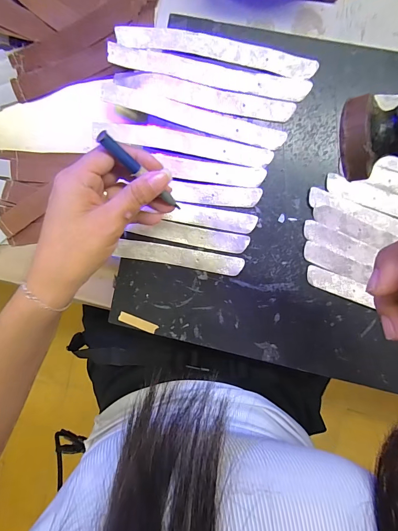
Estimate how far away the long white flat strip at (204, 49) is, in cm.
29.3
